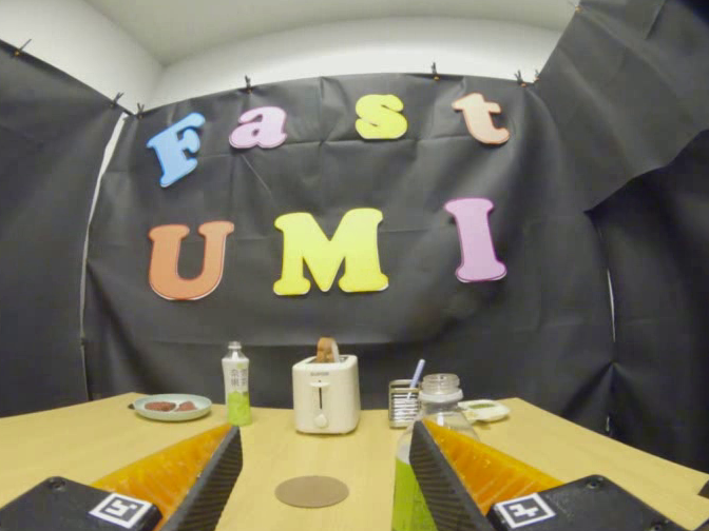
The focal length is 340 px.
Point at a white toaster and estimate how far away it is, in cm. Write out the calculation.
Pixel: (325, 394)
Edge pixels: (294, 396), (359, 393)
Span in the image = √((359 - 294)² + (396 - 393)²) = 65 px
Physical span ≈ 13.1 cm
Distance from the camera = focal length × physical span / span in the image = 340 × 13.1 / 65 = 68.5 cm
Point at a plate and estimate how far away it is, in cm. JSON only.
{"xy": [172, 407], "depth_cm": 73.2}
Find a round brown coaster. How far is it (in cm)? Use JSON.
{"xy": [311, 491], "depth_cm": 37.4}
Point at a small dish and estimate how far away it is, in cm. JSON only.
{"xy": [484, 411], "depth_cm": 65.2}
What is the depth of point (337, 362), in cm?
67.2
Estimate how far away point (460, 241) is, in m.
0.954
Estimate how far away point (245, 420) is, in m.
0.688
